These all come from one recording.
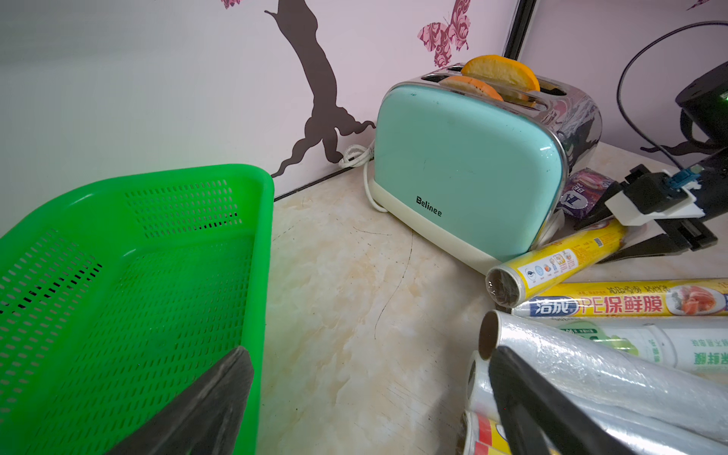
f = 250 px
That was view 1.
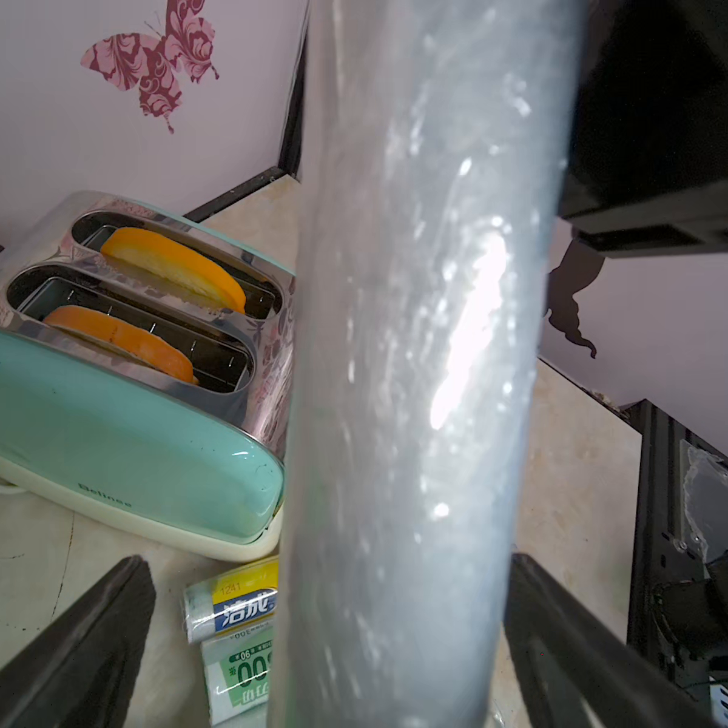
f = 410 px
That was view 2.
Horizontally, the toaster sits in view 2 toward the left.
